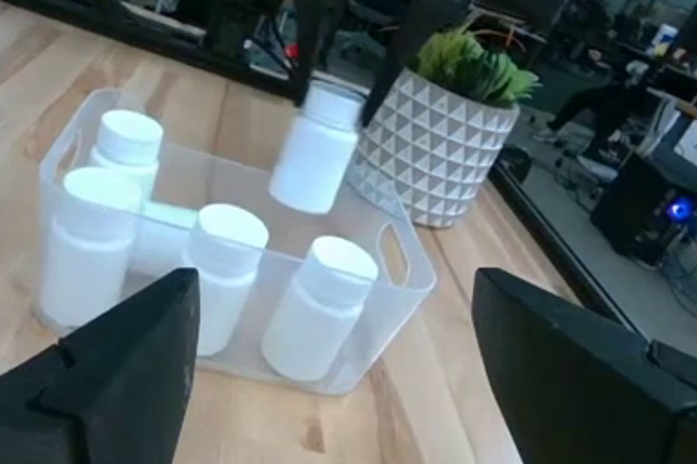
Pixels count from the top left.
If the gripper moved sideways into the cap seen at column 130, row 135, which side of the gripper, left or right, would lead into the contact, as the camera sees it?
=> Left
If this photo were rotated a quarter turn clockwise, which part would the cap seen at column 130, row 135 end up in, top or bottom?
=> Top
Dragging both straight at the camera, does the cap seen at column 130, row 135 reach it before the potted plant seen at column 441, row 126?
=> Yes
